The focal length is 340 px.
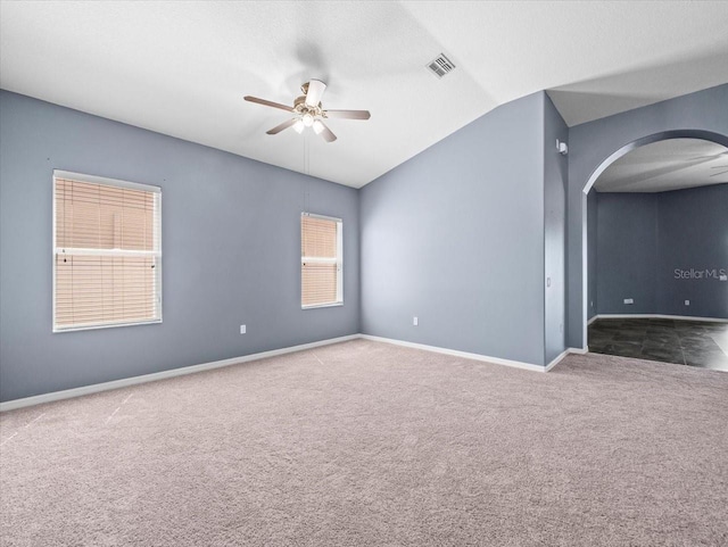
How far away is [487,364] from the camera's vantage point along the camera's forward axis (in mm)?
4422

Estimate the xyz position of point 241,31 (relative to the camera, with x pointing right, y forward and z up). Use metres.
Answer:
(-0.99, 2.76, 1.96)

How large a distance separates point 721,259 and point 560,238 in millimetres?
6316

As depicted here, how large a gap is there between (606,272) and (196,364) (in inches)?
367

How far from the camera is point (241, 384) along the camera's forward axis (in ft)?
12.3

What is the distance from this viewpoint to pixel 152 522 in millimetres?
1667

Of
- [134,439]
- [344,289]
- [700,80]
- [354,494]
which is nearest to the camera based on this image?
[354,494]

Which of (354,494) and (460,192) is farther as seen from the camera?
(460,192)

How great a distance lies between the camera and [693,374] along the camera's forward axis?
3.95 m

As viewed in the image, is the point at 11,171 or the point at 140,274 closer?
the point at 11,171

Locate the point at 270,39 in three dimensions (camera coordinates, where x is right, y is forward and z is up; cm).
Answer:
(-79, 286, 196)

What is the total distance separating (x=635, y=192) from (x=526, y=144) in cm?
654

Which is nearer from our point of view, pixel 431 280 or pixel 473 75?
pixel 473 75

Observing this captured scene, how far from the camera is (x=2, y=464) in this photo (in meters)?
2.21

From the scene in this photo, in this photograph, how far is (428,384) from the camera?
3688 mm

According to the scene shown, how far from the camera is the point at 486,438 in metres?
2.48

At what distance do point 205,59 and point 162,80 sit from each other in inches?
20.6

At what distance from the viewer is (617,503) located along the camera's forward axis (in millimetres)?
1777

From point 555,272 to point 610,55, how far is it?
2.45m

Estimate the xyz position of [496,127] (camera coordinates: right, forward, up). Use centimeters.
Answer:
(174, 448, 191)

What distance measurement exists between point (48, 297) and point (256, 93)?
285 centimetres

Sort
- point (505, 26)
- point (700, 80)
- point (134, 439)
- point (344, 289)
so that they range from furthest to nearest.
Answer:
1. point (344, 289)
2. point (700, 80)
3. point (505, 26)
4. point (134, 439)

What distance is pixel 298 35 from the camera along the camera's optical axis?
9.40ft
